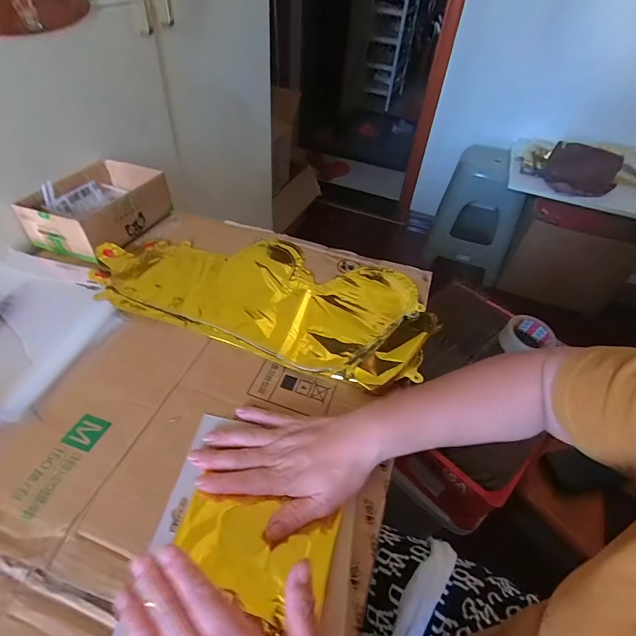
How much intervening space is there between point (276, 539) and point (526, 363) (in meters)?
0.286

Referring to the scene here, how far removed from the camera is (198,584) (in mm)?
254

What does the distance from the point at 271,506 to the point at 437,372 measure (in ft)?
1.951

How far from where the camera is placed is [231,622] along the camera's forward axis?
0.238 meters

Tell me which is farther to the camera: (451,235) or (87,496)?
(451,235)

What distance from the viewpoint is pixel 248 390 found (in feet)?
1.397

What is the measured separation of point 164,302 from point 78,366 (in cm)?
12.9

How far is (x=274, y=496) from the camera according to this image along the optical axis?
343mm

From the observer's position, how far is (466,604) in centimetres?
45.4

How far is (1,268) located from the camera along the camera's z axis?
1.760ft

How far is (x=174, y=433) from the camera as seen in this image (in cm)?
38.6

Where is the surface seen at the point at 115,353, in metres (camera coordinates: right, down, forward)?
(-0.235, 0.041, 0.440)

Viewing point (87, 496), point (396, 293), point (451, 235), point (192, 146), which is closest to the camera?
point (87, 496)

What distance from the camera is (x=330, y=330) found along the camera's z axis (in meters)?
0.494

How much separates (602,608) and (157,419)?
14.72 inches

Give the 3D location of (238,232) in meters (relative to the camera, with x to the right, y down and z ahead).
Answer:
(-0.138, -0.149, 0.662)

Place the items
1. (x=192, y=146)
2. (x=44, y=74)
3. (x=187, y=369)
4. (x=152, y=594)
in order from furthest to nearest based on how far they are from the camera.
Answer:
(x=192, y=146), (x=44, y=74), (x=187, y=369), (x=152, y=594)

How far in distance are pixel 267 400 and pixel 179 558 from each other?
17.6 centimetres

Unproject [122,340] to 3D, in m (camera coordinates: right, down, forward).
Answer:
(-0.233, 0.027, 0.452)

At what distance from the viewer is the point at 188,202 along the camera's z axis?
50.57 inches

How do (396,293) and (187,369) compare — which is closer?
(187,369)

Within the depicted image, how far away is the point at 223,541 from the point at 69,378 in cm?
24.8
